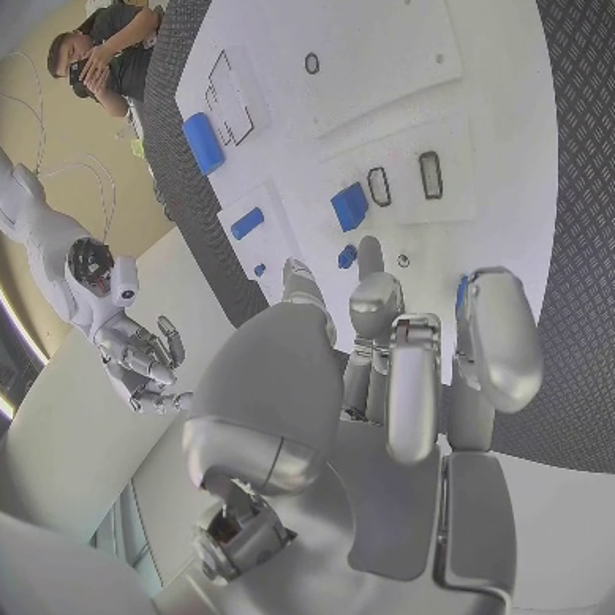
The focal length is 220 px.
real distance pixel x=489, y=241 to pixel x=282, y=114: 0.178m
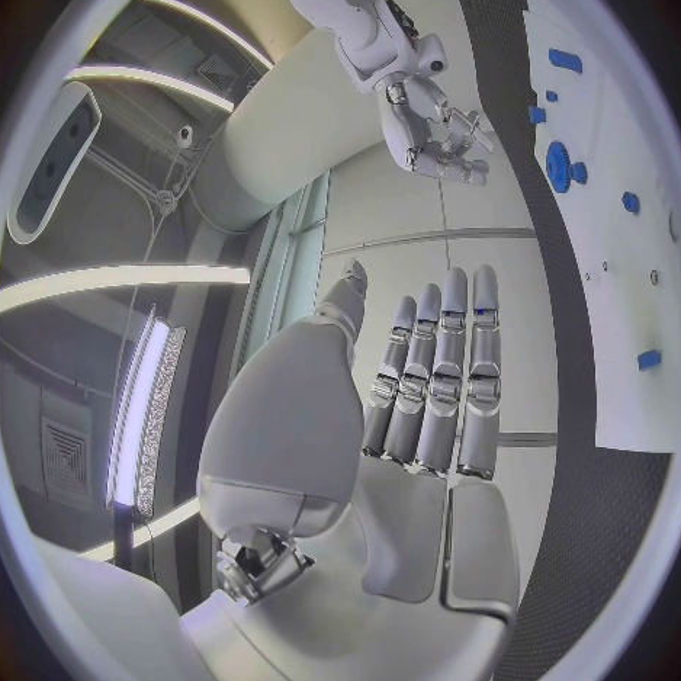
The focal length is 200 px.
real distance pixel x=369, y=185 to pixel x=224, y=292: 1.489m
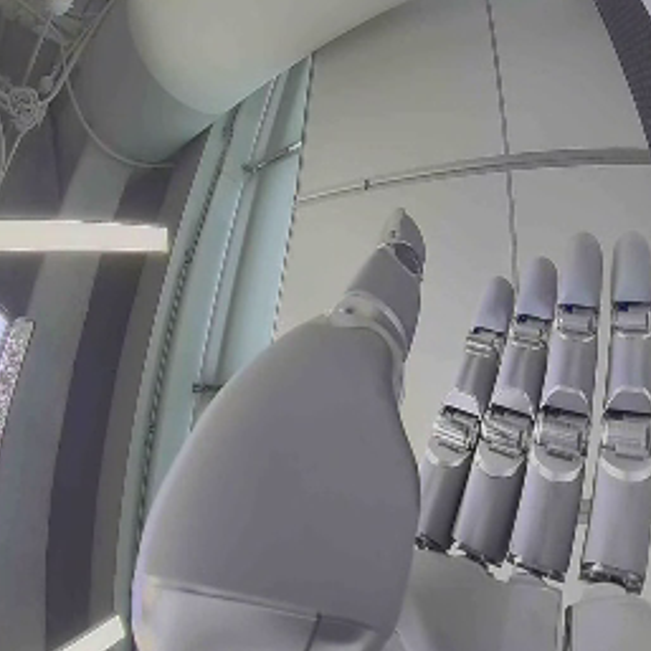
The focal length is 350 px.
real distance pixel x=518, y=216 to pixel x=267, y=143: 1.747m
